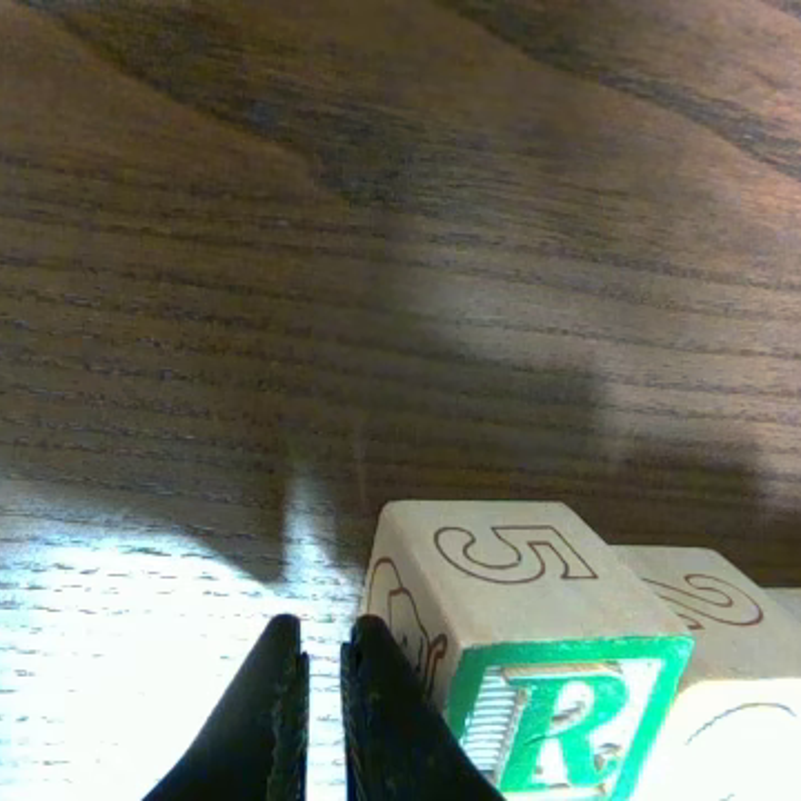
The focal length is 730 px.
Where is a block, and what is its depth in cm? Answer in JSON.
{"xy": [544, 644], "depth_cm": 7.8}
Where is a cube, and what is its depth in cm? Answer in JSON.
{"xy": [770, 688], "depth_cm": 8.9}
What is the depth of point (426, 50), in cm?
8.1
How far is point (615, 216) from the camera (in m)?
0.093
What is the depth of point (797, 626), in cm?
10.0
